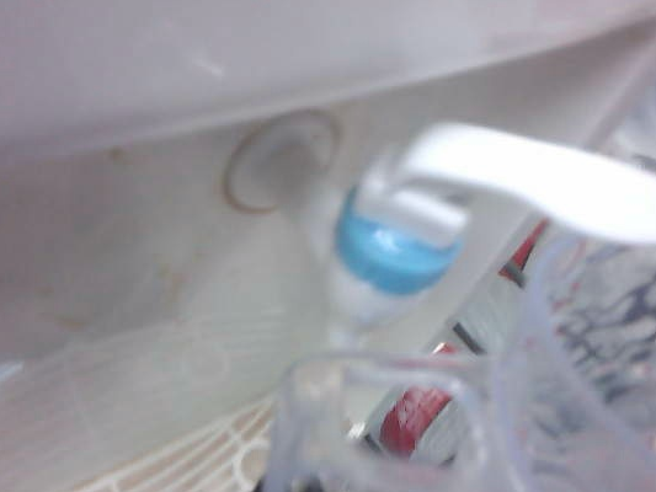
**Question:** how far is it the point at (616, 99) to the vertical switch at (552, 183)
Measure in mm. Leave out the unit.
**Answer:** 54

**Question:** Give me the depth of the point at (547, 10). Measure in mm. Leave out the unit.
**Answer:** 81

**Question:** Judging from the image, how far is the point at (16, 185) from the point at (37, 277)? Measure in mm. Leave out the unit.
**Answer:** 29

